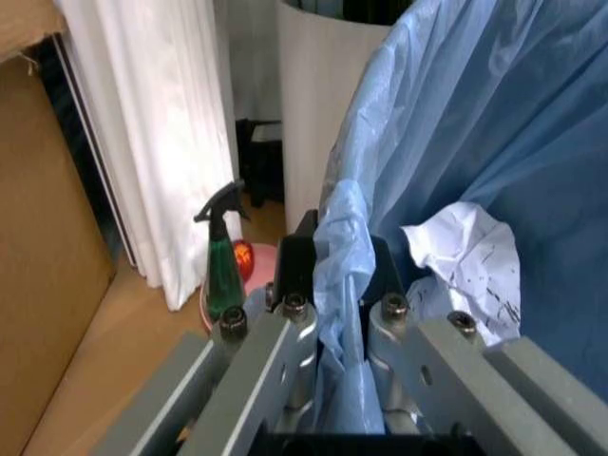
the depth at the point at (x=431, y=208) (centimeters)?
Depth: 21.7 cm.
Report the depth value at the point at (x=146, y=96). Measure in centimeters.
I'd estimate 46.6 cm.
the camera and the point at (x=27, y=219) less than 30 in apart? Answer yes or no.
yes
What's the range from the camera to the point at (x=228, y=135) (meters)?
0.622 m.
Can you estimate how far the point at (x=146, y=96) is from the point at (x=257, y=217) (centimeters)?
approx 38.3 cm
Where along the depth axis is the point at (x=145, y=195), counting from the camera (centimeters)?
50.4 cm from the camera.
